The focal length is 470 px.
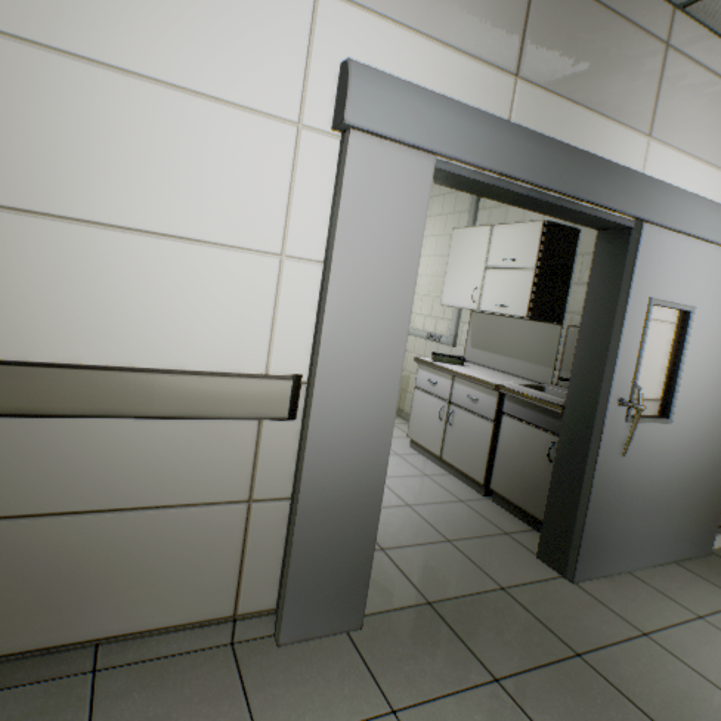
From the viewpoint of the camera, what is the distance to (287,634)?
2066 millimetres

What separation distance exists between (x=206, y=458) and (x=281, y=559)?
58 cm

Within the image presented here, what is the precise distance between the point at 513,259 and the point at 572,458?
5.86 feet

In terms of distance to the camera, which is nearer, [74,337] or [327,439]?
[74,337]

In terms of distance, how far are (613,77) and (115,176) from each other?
2.46m

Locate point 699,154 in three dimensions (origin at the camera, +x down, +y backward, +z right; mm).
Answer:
(-1256, -2802, 2055)

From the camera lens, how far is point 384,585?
2.59 meters

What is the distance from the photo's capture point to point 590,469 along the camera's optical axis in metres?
2.80

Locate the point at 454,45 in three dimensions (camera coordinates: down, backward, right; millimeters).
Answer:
(-1365, -1963, 405)

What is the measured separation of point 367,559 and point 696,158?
297cm

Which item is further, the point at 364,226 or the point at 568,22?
the point at 568,22

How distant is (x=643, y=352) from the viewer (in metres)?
2.91

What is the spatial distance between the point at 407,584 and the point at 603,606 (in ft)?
3.63

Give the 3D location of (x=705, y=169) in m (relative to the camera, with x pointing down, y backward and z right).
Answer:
(-1.19, -2.85, 2.12)

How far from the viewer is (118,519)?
1754 millimetres

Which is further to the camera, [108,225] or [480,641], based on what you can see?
[480,641]

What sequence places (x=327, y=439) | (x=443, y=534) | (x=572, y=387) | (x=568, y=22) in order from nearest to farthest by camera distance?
(x=327, y=439), (x=568, y=22), (x=572, y=387), (x=443, y=534)

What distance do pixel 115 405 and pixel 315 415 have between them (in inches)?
28.4

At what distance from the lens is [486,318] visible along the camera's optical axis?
4842 mm

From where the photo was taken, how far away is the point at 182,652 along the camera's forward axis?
6.38 feet

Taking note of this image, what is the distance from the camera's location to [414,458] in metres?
4.66

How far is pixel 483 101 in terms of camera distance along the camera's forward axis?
208cm

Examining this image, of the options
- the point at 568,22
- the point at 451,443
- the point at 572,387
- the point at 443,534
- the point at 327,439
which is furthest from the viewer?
the point at 451,443
